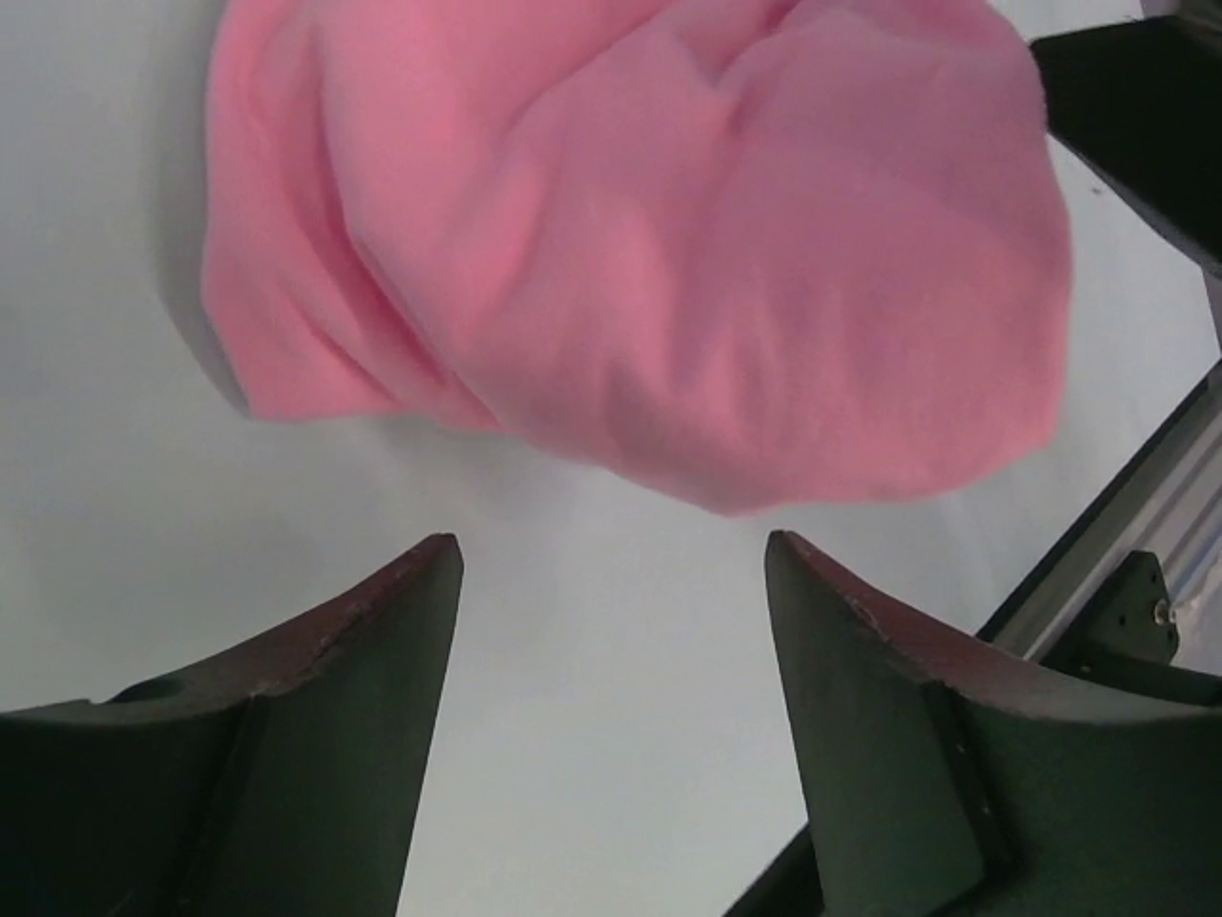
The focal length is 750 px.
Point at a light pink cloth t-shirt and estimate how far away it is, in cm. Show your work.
Pixel: (732, 253)
Opposite edges: (205, 256), (1070, 256)
Size in the image = 1070 - 205 = 865 px
Actual size ≈ 18.9 cm
Distance = focal length × actual size / size in the image = 750 × 18.9 / 865 = 16.4 cm
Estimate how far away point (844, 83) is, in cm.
16.2
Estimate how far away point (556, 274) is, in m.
0.158
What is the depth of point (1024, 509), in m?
0.366
